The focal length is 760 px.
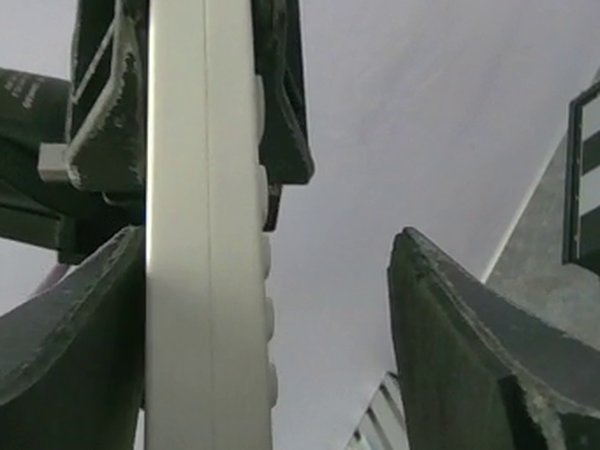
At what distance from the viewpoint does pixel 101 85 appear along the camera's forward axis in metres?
0.202

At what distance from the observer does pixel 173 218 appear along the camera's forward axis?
0.125 m

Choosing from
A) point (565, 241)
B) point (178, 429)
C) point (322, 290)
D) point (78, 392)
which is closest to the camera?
point (78, 392)

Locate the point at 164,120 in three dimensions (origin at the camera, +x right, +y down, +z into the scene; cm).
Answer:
(-2.4, -1.8, 13.1)

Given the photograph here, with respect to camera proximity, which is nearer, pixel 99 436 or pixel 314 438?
pixel 99 436

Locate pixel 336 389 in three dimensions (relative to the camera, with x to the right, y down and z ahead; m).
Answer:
(0.038, 0.172, 0.826)

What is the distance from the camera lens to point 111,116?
17.5 cm

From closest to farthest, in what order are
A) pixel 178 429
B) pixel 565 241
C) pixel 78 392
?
pixel 78 392 < pixel 178 429 < pixel 565 241

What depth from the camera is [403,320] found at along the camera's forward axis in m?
0.127

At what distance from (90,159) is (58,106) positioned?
0.113 meters

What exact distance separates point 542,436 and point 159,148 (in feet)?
0.277

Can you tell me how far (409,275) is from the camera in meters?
0.122

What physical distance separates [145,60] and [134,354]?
6.1cm

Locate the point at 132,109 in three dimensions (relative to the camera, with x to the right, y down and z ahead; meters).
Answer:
(-0.039, -0.027, 0.173)

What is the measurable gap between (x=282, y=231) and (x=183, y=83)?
0.637m

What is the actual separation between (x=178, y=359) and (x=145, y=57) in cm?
6.4

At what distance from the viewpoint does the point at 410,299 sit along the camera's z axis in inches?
4.77

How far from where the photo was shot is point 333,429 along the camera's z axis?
83.9cm

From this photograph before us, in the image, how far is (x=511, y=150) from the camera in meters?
0.785

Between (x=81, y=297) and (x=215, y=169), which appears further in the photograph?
(x=215, y=169)

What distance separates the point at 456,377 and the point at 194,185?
5.6 centimetres

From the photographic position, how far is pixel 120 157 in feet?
0.634

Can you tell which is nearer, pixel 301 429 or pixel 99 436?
pixel 99 436
